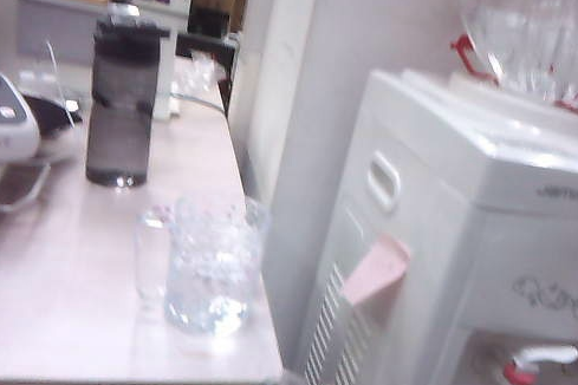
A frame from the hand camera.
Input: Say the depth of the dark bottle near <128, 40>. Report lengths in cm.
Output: 58 cm
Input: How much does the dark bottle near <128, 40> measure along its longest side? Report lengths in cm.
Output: 20 cm
